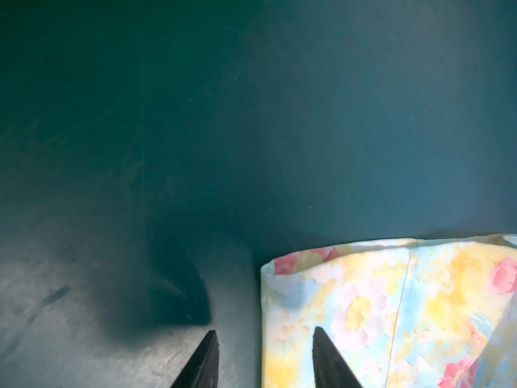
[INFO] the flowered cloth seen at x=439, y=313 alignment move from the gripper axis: 15.1 cm right, 6.9 cm down
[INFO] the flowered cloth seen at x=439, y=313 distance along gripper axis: 6.5 cm
